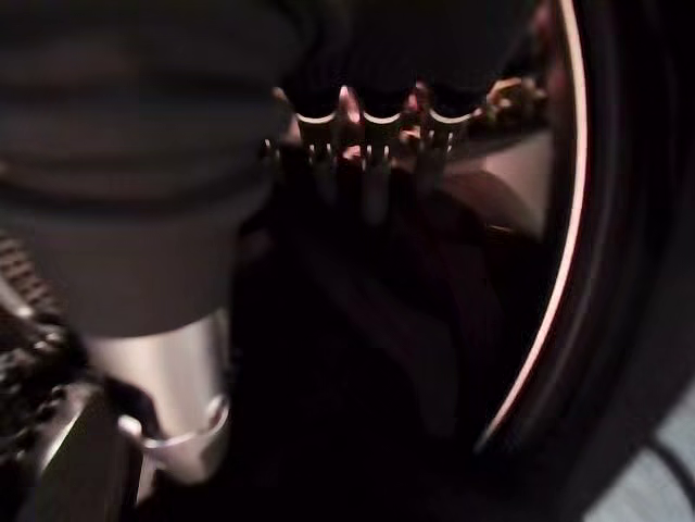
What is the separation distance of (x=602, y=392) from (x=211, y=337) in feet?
0.41

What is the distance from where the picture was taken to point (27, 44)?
0.118 feet

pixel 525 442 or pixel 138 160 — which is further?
pixel 525 442

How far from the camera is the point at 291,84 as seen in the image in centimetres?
8.3

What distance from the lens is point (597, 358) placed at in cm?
11.2

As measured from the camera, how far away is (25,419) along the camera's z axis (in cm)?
10.3

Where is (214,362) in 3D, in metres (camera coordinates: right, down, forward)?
(-0.026, 0.019, 0.077)

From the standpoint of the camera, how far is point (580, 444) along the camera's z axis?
4.53 inches

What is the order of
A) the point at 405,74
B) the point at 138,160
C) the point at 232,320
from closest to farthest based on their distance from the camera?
the point at 138,160, the point at 405,74, the point at 232,320

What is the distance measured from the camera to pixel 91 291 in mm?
58

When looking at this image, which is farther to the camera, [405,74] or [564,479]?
[564,479]

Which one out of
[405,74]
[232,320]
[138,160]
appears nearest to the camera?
[138,160]

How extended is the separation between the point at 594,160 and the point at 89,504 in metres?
0.17

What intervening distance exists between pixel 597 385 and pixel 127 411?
0.14m

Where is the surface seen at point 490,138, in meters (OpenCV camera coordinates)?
(0.063, -0.055, 0.136)

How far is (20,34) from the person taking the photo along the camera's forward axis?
36 millimetres

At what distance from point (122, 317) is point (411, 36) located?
7.3 cm

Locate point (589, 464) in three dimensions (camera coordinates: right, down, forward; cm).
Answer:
(8.5, 6.2, 11.3)

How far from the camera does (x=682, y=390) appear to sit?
10.1cm

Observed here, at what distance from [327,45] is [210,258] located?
44 mm

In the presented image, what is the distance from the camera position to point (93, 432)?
9.0 centimetres

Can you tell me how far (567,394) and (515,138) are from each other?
3.74 inches

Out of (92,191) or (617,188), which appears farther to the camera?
(617,188)
